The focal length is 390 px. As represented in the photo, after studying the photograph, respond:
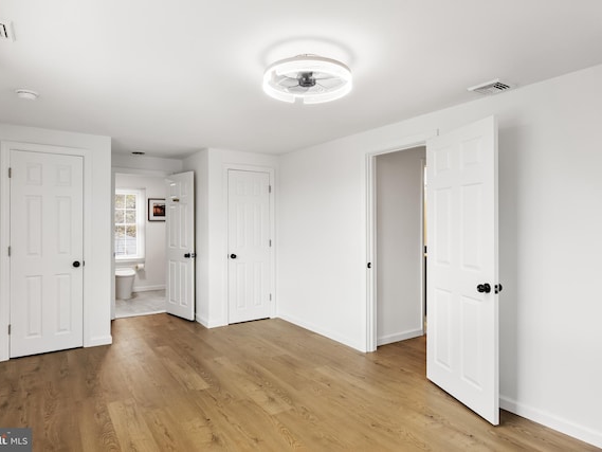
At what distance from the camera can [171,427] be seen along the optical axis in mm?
2603

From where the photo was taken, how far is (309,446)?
2389 millimetres

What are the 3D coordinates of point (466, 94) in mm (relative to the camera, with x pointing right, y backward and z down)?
(1249, -2958, -994)

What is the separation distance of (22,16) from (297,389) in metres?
3.02

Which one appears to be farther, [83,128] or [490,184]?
[83,128]

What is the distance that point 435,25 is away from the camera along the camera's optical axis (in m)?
1.94

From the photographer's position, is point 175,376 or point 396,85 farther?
point 175,376

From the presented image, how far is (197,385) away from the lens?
3267 mm

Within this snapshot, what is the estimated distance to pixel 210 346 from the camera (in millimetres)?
4295

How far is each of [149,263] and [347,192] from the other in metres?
5.14

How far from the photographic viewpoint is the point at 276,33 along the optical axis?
6.56 feet

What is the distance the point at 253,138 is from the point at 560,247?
3.15m

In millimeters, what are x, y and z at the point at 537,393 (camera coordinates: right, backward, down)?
(1630, -2692, 1151)

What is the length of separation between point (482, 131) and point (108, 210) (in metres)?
3.87

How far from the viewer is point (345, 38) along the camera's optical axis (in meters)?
2.06

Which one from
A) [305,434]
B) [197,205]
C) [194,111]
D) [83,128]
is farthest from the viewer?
[197,205]

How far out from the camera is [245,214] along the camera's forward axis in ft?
17.6

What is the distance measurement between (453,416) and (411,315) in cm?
197

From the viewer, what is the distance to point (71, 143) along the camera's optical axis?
418 cm

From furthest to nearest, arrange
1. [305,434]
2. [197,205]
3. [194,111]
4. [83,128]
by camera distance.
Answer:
[197,205]
[83,128]
[194,111]
[305,434]

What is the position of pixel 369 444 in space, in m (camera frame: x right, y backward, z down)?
(0.42, -2.41, 1.35)

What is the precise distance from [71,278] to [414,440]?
3737 millimetres

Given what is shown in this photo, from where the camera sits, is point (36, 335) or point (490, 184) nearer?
point (490, 184)
